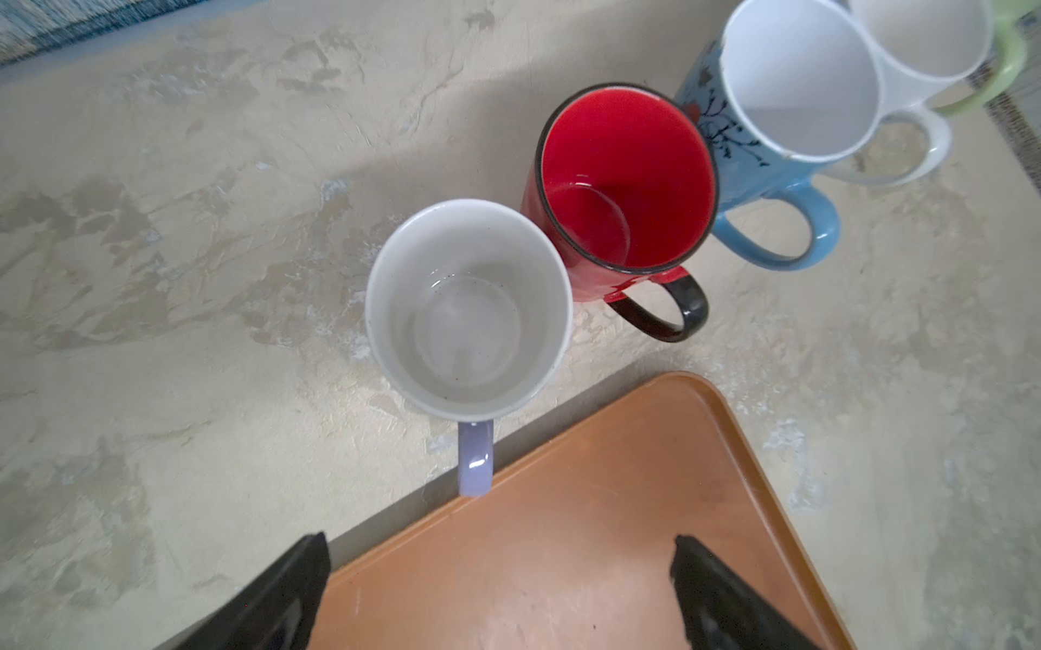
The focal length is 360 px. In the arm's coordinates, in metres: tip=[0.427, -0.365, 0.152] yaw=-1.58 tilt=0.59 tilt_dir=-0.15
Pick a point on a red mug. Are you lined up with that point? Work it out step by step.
Red mug: pixel (623, 188)
Where the gripper would land: (482, 460)
Error right in the picture ≈ 0.094 m
Error up in the picture ≈ 0.141 m
Picture right, in the arm's axes = (cos(yaw), sin(yaw)) = (cos(-1.58), sin(-1.58)) = (-0.009, -1.000)
Picture up, in the arm's axes = (-sin(yaw), cos(yaw)) = (1.000, -0.009)
Move = error right * picture right + error up * picture up = 0.094 * (-0.009, -1.000) + 0.141 * (1.000, -0.009) = (0.140, -0.095) m
Goal = tip + move = (0.427, -0.365) + (0.140, -0.095) = (0.567, -0.460) m
Distance to move = sqrt(0.140^2 + (-0.095)^2) = 0.169 m
Lined up (within 0.02 m)? 0.169 >= 0.02, so no
